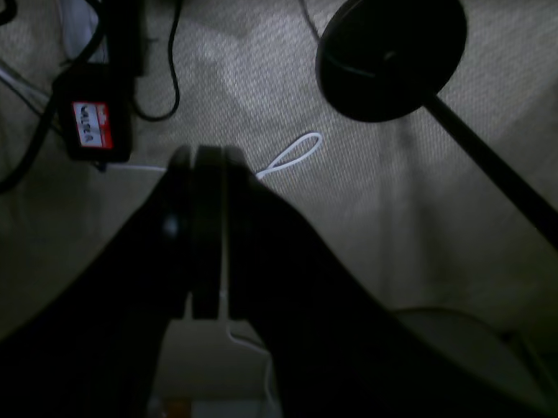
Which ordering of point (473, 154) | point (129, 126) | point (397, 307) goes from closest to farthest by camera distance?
1. point (473, 154)
2. point (129, 126)
3. point (397, 307)

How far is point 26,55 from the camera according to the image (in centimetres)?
55.1

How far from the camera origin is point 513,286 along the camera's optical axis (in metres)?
1.185

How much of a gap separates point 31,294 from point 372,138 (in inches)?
34.77

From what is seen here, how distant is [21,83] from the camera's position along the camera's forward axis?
577mm

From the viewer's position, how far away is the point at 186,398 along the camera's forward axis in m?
1.388

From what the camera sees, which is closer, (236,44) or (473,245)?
(236,44)

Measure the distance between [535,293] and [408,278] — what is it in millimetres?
398

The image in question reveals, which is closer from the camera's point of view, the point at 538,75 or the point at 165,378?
the point at 538,75

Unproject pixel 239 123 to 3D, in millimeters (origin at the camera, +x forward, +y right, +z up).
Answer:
(701, -72, 152)

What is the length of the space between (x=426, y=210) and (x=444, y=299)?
38.2 centimetres

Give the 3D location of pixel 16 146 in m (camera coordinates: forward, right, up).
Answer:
(0.648, -0.474, 0.114)

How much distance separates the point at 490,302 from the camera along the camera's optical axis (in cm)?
122.3

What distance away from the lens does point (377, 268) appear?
1046 mm

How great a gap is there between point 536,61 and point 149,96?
63.9 cm

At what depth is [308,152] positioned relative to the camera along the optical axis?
2.526ft

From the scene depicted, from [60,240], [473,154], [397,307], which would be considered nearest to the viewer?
[473,154]

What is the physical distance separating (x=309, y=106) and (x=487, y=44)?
0.286 metres

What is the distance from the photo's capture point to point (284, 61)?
641 mm

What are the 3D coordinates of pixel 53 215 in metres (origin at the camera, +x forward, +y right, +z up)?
(0.765, -0.473, -0.013)

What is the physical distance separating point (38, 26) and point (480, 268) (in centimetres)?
111.7

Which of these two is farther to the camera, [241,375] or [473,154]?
[241,375]

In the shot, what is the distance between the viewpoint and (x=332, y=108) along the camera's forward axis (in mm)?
713
